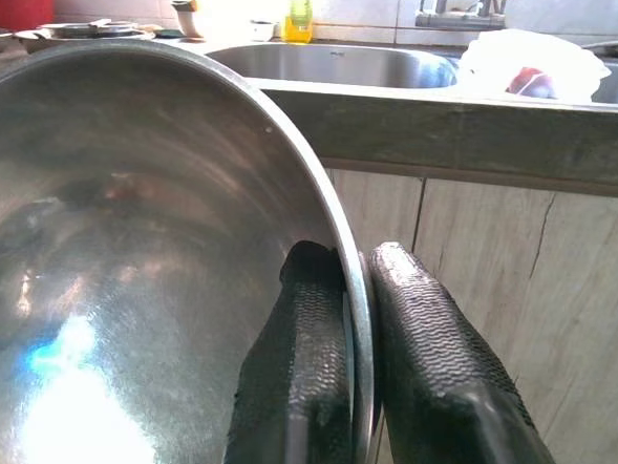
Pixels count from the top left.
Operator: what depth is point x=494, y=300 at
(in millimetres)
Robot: Approximately 582 mm.
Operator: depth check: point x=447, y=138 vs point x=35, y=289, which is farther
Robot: Point x=447, y=138.
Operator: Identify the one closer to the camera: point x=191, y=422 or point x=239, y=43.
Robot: Point x=191, y=422.
